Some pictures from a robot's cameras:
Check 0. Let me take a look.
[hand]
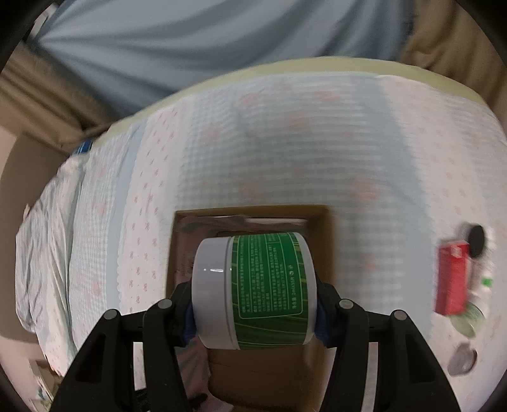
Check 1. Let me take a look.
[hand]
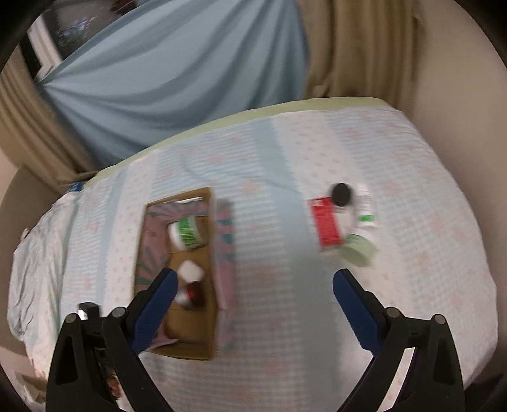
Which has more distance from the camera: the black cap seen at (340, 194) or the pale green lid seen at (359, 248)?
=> the black cap
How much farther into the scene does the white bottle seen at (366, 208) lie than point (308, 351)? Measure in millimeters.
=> 63mm
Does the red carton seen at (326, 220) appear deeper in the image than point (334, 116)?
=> no
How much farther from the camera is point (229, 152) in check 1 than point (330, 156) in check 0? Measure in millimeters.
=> 278mm
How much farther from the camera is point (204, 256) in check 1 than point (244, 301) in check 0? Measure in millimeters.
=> 326mm
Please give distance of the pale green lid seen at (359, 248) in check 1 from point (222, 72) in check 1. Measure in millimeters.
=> 819mm
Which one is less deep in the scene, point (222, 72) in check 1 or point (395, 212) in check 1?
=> point (395, 212) in check 1
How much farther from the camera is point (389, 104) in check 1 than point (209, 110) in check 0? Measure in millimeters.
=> 228mm
